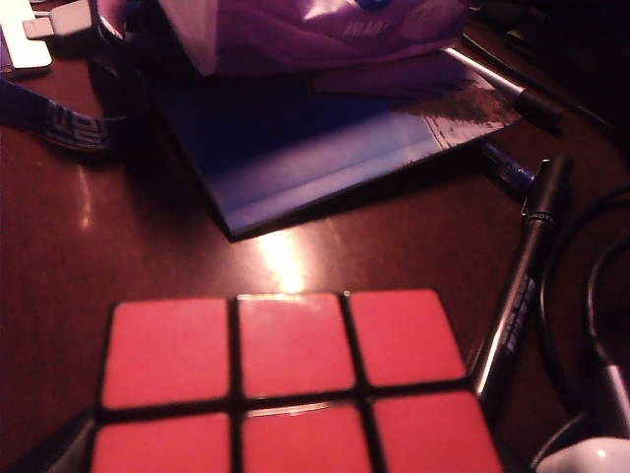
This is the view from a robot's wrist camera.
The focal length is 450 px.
### what's the in-plane offset to the blue notebook at <315, 148> from the tool tip's line
4mm right; 15mm up

### Along the line the hand is pointing, how far ahead of the fingertips does the blue notebook at <315, 148> lie?
116mm

### how much do we translate the arm in the plane perpendicular to the gripper's axis to target the purple packet at <325, 33>
8mm right; 56mm up

### State the lateral offset of the black pen at <522, 286> with respect to the gripper tips.
80mm right

### What's the remaining forward stroke to the purple packet at <325, 33>?
136mm

